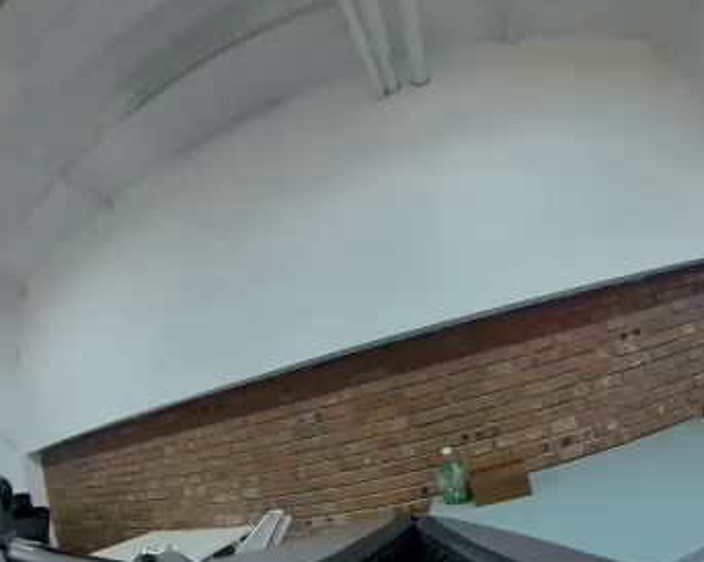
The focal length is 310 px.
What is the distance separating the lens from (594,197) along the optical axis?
42.79 inches

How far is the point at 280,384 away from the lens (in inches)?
53.84

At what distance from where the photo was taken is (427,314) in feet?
3.696

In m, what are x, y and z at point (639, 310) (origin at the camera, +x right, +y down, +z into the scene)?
(1.190, 0.051, 0.973)

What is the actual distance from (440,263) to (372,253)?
10.92 inches

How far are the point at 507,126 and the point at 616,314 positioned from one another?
38.86 inches

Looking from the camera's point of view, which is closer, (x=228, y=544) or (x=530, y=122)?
(x=228, y=544)

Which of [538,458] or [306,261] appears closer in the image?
[538,458]

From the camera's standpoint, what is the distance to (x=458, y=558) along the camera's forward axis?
2.29 inches

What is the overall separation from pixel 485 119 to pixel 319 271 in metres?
1.047

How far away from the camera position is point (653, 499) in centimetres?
37.0

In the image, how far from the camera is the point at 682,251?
0.882 m

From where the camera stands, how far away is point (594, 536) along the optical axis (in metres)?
0.353

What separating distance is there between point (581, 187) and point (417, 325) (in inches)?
36.38

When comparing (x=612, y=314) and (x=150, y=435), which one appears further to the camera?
(x=150, y=435)

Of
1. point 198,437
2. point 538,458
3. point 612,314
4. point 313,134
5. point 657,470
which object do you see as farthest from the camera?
point 313,134

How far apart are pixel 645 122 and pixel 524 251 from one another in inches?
42.99

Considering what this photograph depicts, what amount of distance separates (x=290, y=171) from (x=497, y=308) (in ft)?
3.862

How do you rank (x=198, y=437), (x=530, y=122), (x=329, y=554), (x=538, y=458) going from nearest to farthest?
1. (x=329, y=554)
2. (x=538, y=458)
3. (x=530, y=122)
4. (x=198, y=437)

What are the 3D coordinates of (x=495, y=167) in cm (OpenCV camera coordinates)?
(59.1, -51.8, 126.7)

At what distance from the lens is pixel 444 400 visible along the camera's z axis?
3.635 ft

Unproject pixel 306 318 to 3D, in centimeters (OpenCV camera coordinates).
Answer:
(-18.6, 15.1, 128.4)

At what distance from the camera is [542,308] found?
1.116 metres
